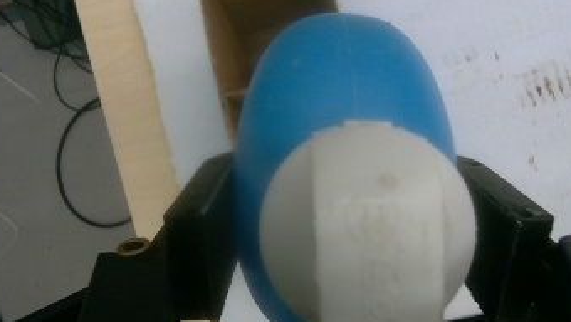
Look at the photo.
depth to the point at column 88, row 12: 0.49 m
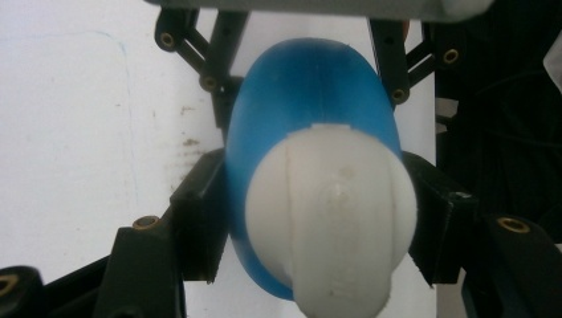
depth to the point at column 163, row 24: 0.11 m
